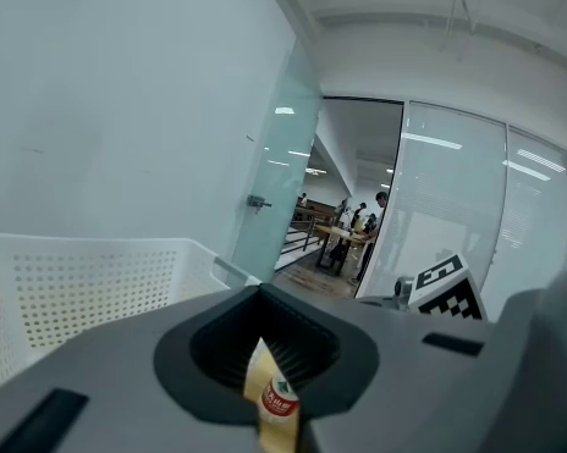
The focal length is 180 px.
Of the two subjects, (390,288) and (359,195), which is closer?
(390,288)

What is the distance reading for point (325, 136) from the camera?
2.685 m

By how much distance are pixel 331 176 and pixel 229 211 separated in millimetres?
3568

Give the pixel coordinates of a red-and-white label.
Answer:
(276, 408)

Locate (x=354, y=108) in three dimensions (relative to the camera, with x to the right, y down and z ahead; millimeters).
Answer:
(980, -1500, 2050)

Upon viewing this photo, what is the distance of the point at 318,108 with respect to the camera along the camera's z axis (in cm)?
169.7

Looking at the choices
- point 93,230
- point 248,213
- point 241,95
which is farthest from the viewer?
point 248,213

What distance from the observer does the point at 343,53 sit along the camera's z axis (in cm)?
155.8

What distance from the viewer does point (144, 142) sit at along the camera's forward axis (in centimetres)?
56.5

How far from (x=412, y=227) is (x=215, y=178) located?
1730mm

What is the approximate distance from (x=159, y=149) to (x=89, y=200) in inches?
13.97

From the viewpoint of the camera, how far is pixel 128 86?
40.5 centimetres

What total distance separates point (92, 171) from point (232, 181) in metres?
0.795

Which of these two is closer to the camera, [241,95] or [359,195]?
[241,95]

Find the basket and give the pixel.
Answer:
[76,294]

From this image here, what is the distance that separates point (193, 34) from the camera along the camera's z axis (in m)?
0.486

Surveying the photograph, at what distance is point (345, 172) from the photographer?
13.046 feet

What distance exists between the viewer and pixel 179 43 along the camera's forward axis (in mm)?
461

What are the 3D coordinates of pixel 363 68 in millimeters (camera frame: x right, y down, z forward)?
(946, -1669, 1522)
